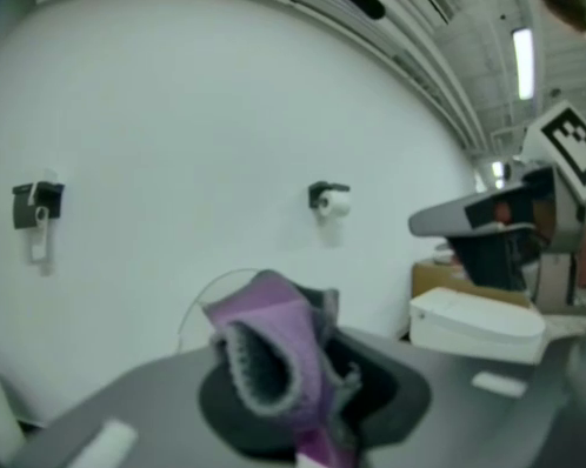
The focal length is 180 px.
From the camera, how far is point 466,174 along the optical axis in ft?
7.627

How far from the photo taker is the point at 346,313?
81.7 cm

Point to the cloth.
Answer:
(267, 345)

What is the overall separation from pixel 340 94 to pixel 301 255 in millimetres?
971

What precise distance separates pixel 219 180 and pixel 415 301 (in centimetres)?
109.6

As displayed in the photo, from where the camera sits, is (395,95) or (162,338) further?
(395,95)

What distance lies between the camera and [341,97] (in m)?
0.886

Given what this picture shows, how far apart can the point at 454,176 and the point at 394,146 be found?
1687 millimetres

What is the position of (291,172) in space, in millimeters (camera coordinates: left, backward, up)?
(9, -717, 257)

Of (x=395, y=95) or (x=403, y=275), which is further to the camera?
(x=395, y=95)

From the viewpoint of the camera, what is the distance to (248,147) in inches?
25.19

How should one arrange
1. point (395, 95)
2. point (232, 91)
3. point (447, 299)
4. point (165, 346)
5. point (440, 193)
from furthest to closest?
point (440, 193) → point (395, 95) → point (447, 299) → point (232, 91) → point (165, 346)

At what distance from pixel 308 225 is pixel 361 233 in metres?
0.329

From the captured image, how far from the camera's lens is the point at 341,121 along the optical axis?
869 millimetres

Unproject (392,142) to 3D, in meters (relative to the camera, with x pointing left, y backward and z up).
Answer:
(-0.706, -1.090, 0.670)

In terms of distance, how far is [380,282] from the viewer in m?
0.947

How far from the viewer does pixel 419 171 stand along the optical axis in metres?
1.266

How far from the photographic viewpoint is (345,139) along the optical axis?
0.870 m
